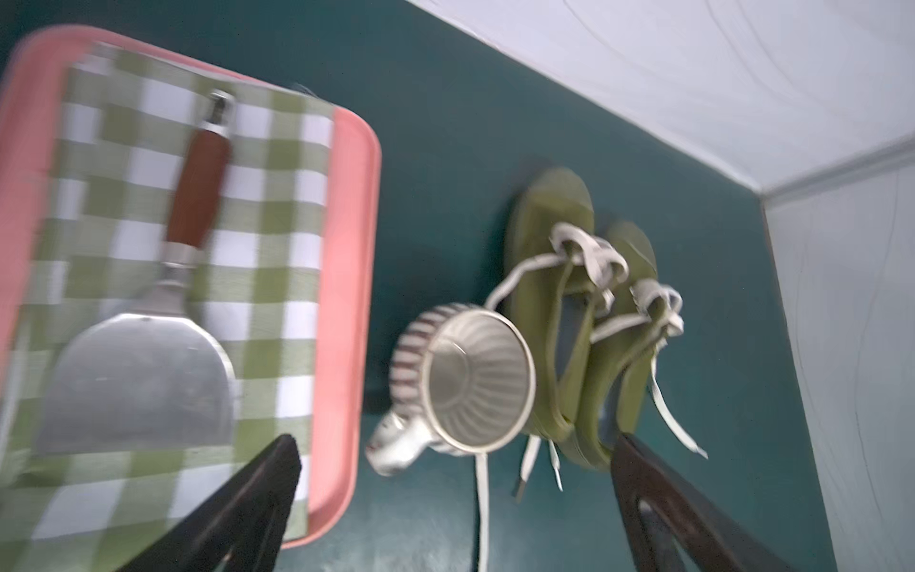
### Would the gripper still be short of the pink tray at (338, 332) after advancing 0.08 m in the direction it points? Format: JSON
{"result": true}

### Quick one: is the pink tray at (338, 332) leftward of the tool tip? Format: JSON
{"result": true}

